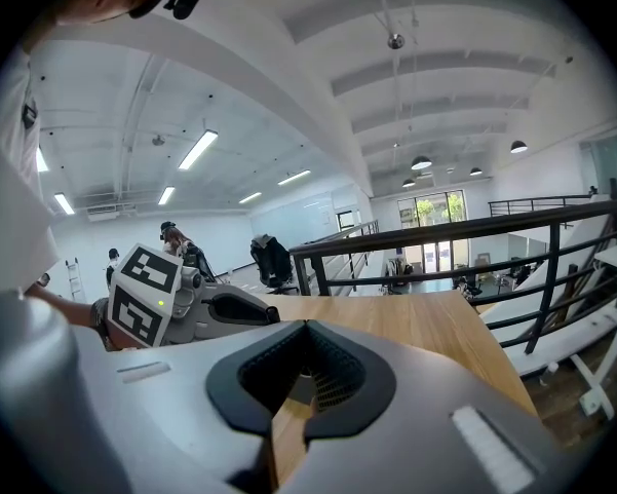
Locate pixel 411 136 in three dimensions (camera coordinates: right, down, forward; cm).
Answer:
(308.9, -337.8, 359.4)

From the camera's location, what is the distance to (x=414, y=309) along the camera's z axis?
0.458m

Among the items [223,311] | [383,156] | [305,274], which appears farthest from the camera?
[383,156]

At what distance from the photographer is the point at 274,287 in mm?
2429

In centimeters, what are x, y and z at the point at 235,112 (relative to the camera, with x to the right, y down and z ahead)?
(-137.6, -253.5, 223.1)

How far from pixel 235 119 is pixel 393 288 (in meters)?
7.735

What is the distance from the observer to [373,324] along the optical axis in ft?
1.492

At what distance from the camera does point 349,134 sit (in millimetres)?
3339

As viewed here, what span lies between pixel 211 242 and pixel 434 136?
27.454ft

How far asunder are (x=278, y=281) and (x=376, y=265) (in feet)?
6.759

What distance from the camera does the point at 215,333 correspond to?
0.454 feet

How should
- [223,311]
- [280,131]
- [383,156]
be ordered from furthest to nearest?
[383,156] → [280,131] → [223,311]

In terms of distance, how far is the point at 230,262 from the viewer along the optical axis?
5.968 m

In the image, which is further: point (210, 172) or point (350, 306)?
point (210, 172)

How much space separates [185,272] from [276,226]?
5.990m

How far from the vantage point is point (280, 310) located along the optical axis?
0.698 m

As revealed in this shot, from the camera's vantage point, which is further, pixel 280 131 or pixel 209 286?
pixel 280 131

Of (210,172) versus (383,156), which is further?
(383,156)

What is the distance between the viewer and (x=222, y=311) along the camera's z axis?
0.188 metres

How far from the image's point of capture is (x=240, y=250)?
640.4 centimetres

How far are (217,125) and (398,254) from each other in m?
7.896

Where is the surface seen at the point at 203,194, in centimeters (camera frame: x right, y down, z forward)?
(-396.6, -199.4, 510.1)

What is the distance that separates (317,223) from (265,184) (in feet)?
8.808
